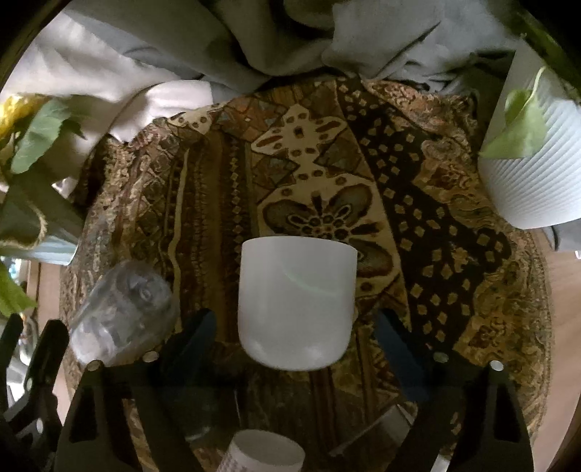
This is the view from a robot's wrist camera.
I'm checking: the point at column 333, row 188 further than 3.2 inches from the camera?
yes
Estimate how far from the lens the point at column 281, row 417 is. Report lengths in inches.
5.3 inches
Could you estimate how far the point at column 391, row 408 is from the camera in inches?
4.8 inches
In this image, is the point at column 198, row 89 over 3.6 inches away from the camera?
yes
